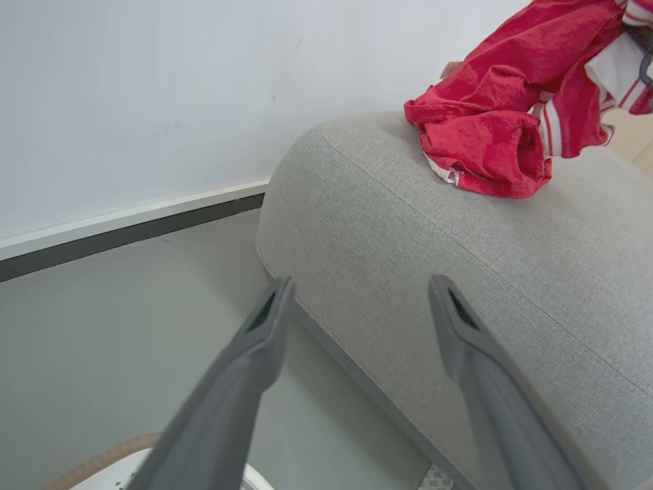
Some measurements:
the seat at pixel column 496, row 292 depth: 0.31 m.
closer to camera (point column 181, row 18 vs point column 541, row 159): Point column 541, row 159.
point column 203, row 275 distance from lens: 0.62 m.
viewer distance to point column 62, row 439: 0.38 m.
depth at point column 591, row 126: 0.32 m.
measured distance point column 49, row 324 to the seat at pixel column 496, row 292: 0.58 m.
